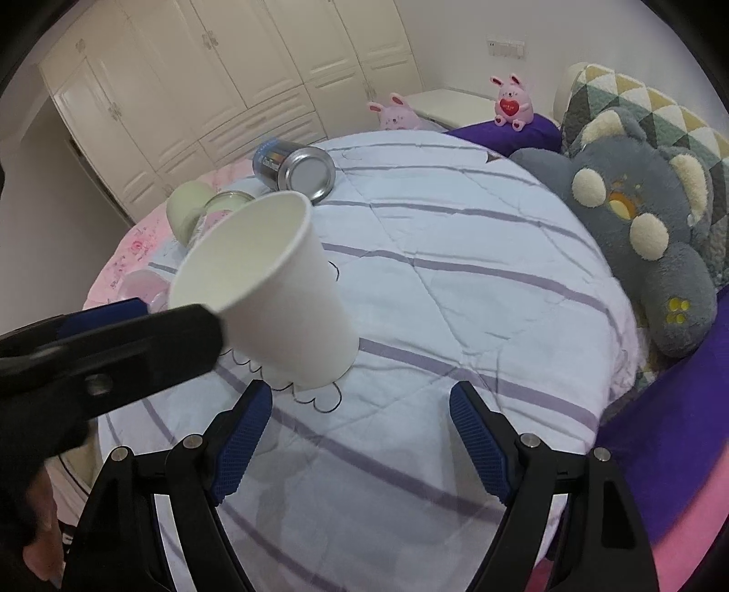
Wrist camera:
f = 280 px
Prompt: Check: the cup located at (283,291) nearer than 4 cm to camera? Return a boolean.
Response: false

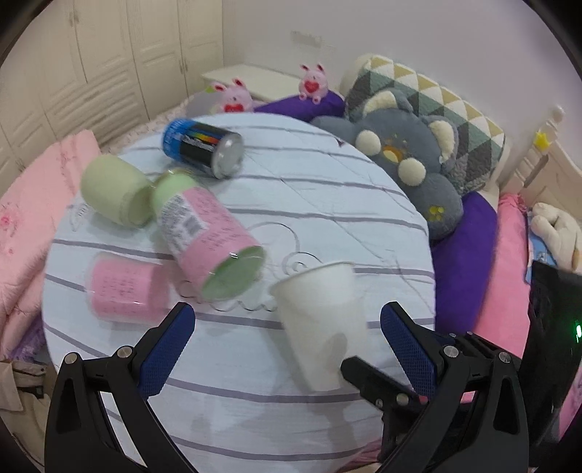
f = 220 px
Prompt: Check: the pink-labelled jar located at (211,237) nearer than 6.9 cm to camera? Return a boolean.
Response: false

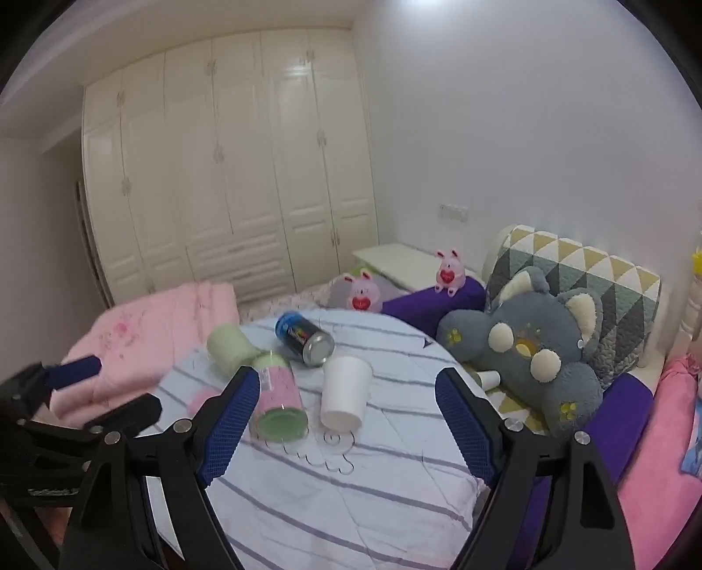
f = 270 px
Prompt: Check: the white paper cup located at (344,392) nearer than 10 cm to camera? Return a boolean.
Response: false

